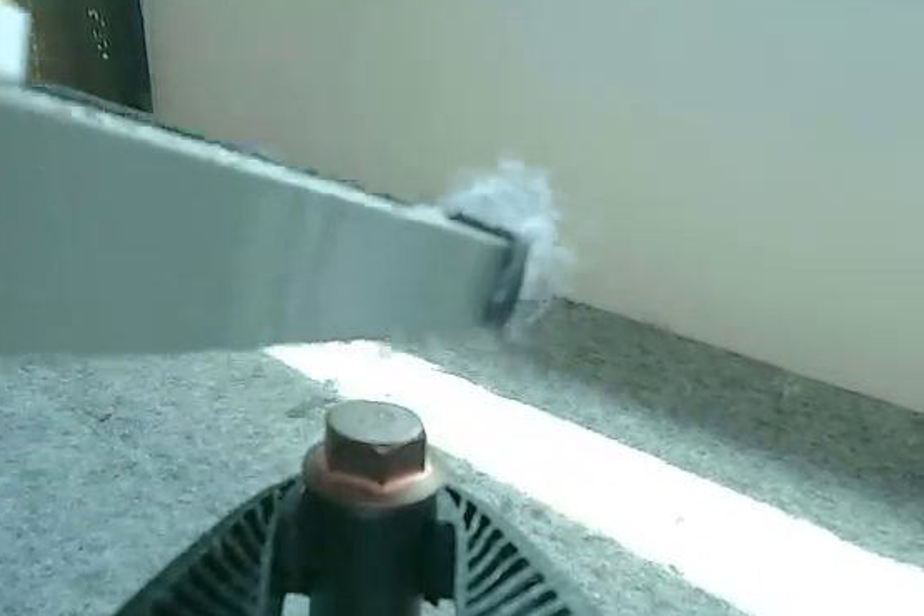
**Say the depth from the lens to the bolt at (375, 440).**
11.0 centimeters

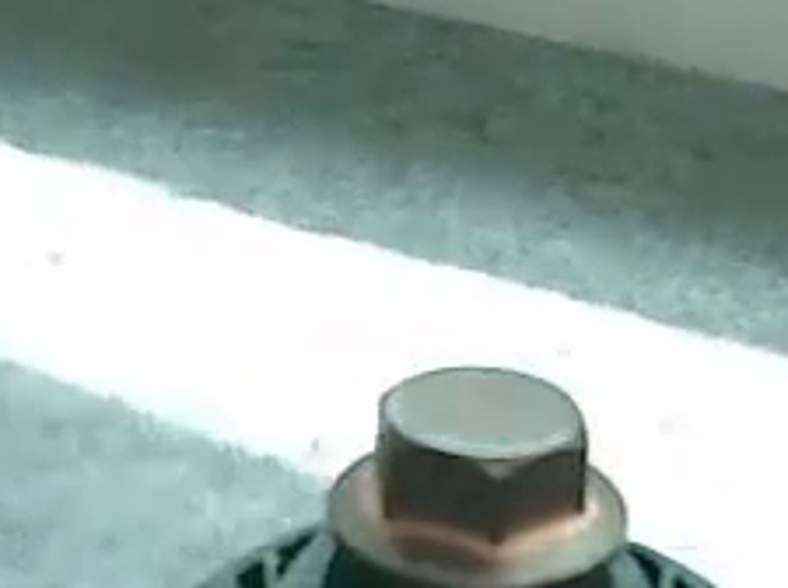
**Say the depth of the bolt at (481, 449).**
11.0 centimeters

